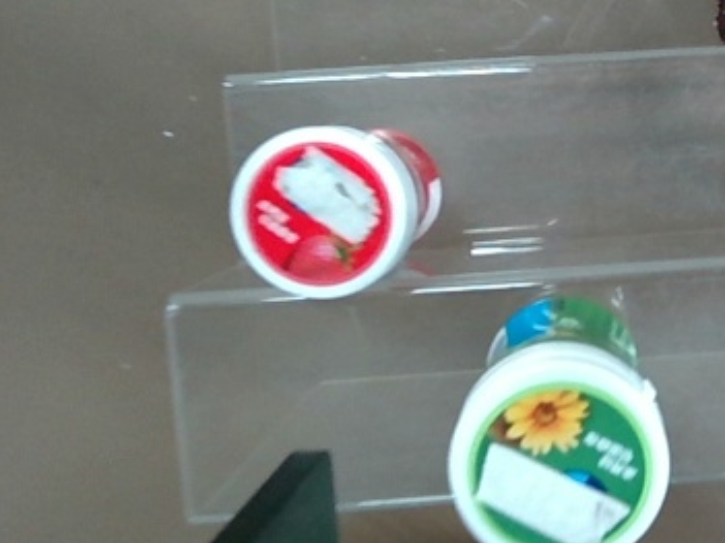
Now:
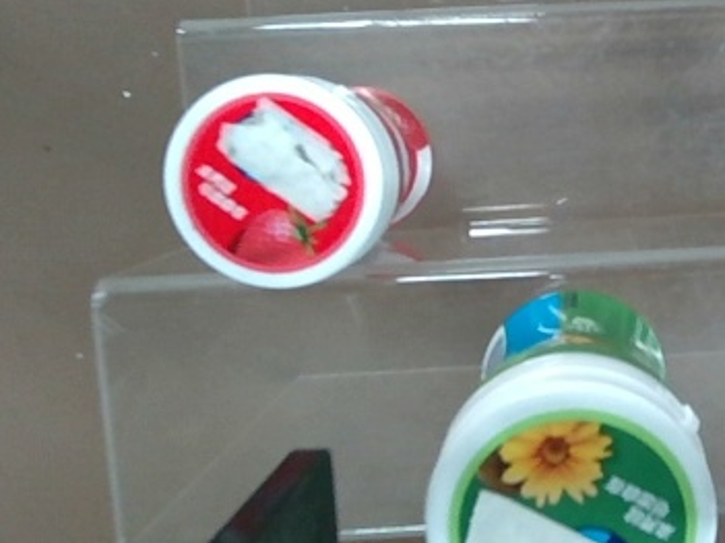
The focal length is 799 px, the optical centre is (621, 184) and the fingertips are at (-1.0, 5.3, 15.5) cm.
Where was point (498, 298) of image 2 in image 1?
[500, 305]
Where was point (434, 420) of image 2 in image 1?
[450, 404]
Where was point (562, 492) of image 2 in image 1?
[552, 444]
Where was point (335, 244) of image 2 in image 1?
[368, 262]
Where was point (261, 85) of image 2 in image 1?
[308, 136]
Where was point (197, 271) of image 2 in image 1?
[255, 286]
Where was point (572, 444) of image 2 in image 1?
[559, 408]
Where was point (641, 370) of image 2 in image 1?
[613, 355]
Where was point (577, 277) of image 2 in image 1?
[564, 287]
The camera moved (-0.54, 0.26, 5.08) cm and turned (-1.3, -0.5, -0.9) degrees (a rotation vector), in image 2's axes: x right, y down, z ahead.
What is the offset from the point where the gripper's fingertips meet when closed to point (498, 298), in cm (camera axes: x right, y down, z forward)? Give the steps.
Match in image 1: (500, 305)
Lens distortion: small
Without the rotation = (500, 305) rotated by (1.3, 0.5, 0.9) degrees = (506, 285)
Shift in y = 285 − 298 = -13 px
Pixels from centre = 285 − 184 = 101 px
Depth = (focal length × move down − pixels from centre × move ahead) / shift = (799 × 0.26 − 101 × 5.08) / (-13) = (207.74 − 513.08) / (-13) = -305.34 / (-13) = 23.5 cm
Right of the camera = (x − centre x) × depth / focal length = (498 − 621) × 23.5 / 799 = -3.6 cm
Down from the camera = (y − centre y) × depth / focal length = (298 − 184) × 23.5 / 799 = 3.4 cm
Offset = (right, down, depth) − fingertips = (-3.6, 3.4, 23.5) − (-1.0, 5.3, 15.5) = (-2.6, -1.9, 8.0) cm
Would closing now pinch that exact spot? no
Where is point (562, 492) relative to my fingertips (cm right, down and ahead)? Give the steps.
Match in image 1: (552, 444)
Lens distortion: small
Without the rotation = (552, 444) rotated by (1.3, 0.5, 0.9) degrees = (556, 423)
Shift in y = 423 − 492 = -69 px
Pixels from centre = 423 − 184 = 239 px
Depth = (focal length × move down − pixels from centre × move ahead) / shift = (799 × 0.26 − 239 × 5.08) / (-69) = (207.74 − 1214.12) / (-69) = -1006.38 / (-69) = 14.6 cm
Right of the camera = (x − centre x) × depth / focal length = (562 − 621) × 14.6 / 799 = -1.1 cm
Down from the camera = (y − centre y) × depth / focal length = (492 − 184) × 14.6 / 799 = 5.6 cm
Offset = (right, down, depth) − fingertips = (-1.1, 5.6, 14.6) − (-1.0, 5.3, 15.5) = (-0.1, 0.3, -0.9) cm
Would closing now pinch that exact spot? yes
